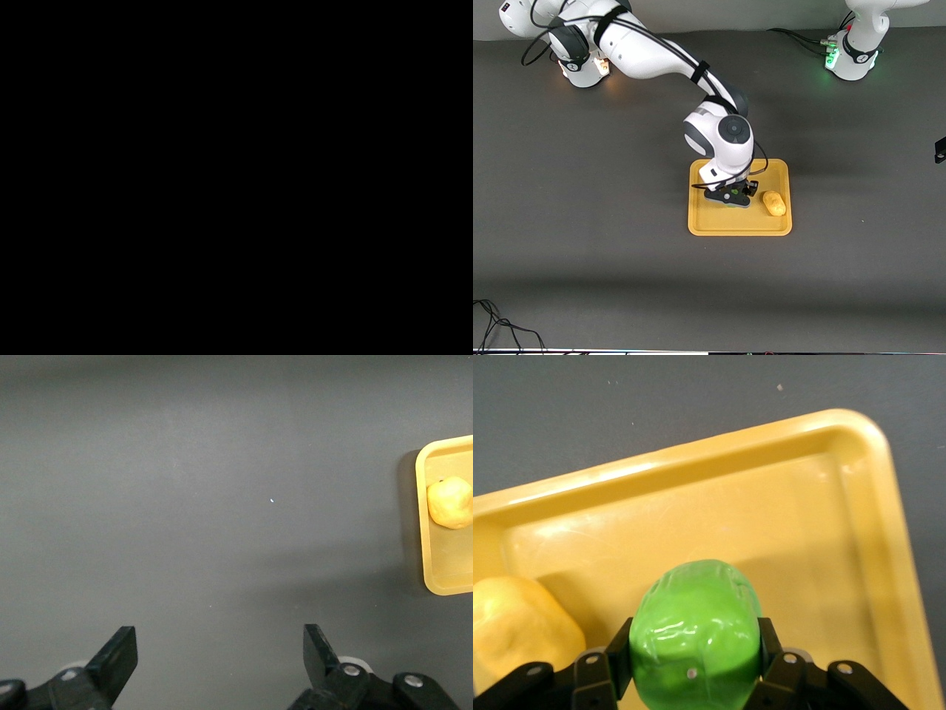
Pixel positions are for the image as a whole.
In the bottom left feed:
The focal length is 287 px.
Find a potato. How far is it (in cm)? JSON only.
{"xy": [450, 502], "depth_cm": 45.0}
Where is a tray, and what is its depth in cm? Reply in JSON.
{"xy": [443, 570], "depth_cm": 50.3}
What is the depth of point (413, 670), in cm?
53.0
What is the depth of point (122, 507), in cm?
51.0
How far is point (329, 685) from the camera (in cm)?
9.6
